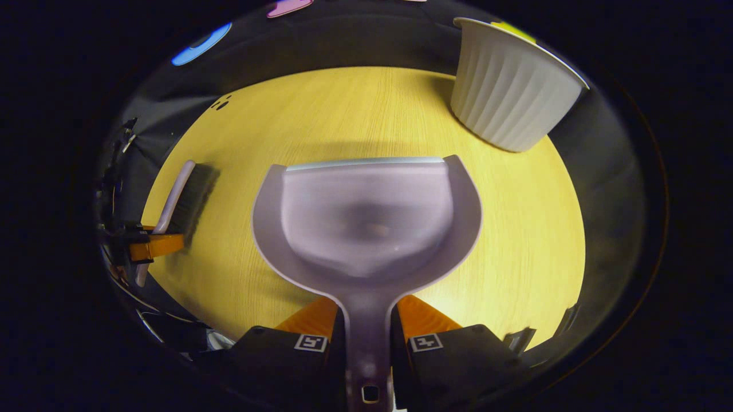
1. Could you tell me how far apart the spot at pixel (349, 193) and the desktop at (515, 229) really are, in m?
About 0.208 m.
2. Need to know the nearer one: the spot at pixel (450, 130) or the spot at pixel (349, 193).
The spot at pixel (349, 193).
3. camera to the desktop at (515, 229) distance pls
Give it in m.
About 0.175 m.
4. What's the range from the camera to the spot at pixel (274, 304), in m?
About 0.165 m.
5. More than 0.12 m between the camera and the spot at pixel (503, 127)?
Yep.
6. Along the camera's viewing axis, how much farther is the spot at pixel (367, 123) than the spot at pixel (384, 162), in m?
About 0.078 m.
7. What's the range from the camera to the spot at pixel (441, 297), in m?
About 0.157 m.
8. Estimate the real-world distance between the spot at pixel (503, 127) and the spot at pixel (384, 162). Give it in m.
About 0.187 m.
